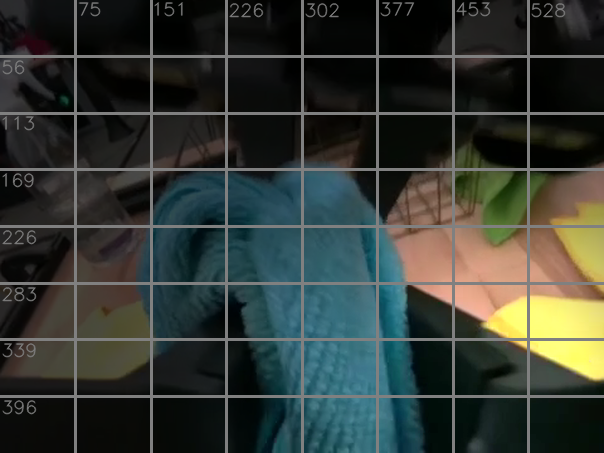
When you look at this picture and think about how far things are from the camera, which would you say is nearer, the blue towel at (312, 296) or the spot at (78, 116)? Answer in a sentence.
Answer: Of the blue towel at (312, 296) and the spot at (78, 116), the shallower in depth is the blue towel at (312, 296).
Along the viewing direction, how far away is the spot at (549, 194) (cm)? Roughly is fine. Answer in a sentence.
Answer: The z-distance from the camera to the spot at (549, 194) is 39 cm.
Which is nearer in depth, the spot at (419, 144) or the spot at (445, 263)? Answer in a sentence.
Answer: Between the spot at (419, 144) and the spot at (445, 263), the one that comes first in depth is the spot at (419, 144).
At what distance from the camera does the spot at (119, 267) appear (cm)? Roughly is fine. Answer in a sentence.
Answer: Along the camera's viewing axis, the spot at (119, 267) is 53 cm out.
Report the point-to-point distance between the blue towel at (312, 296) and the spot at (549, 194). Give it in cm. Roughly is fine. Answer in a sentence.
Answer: As the crow flies, the blue towel at (312, 296) to the spot at (549, 194) is 40 cm.
